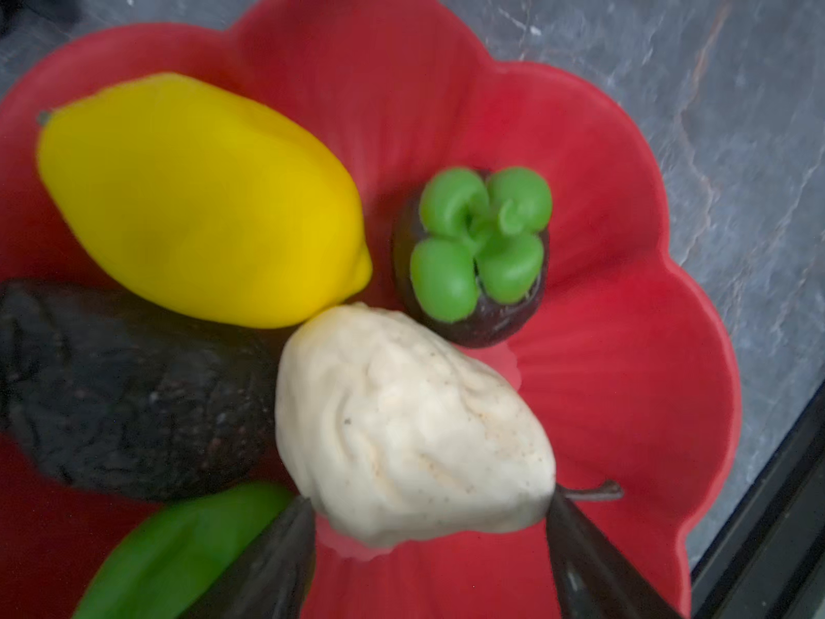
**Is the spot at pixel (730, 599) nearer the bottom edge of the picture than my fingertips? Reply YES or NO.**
YES.

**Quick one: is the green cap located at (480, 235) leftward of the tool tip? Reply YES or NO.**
NO.

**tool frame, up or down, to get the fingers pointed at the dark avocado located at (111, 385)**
up

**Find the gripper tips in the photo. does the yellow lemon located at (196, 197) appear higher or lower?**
Higher.

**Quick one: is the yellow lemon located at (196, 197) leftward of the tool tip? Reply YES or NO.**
YES.

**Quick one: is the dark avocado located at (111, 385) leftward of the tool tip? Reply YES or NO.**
YES.

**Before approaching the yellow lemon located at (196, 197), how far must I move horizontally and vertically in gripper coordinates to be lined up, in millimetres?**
left 58, up 73

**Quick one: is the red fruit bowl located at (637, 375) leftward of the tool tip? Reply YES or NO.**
NO.

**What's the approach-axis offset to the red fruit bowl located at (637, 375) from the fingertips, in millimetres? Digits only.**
48

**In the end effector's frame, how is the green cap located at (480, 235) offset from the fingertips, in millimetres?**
right 14, up 61, forward 39

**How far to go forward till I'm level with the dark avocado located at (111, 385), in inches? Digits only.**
0.3

